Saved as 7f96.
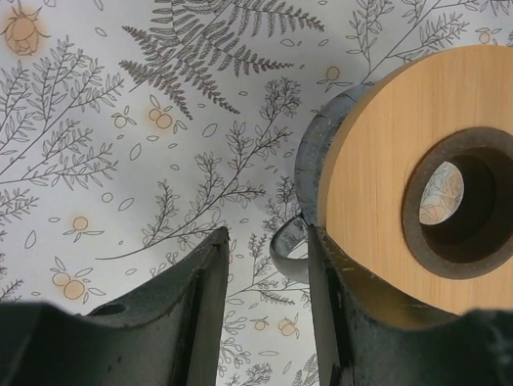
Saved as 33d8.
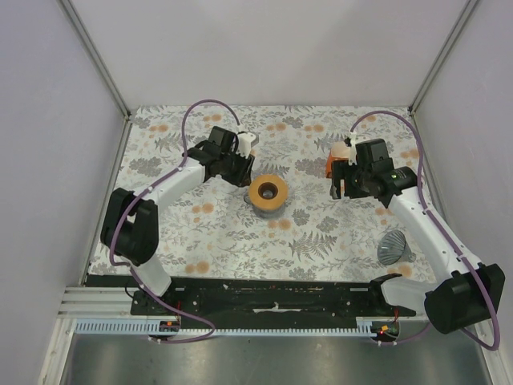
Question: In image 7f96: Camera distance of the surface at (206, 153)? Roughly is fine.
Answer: Depth: 23 centimetres.

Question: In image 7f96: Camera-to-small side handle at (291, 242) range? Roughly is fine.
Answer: It's 25 centimetres away.

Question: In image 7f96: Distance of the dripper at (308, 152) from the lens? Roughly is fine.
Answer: Depth: 23 centimetres.

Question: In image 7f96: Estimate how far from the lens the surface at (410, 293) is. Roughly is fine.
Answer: Somewhere near 15 centimetres.

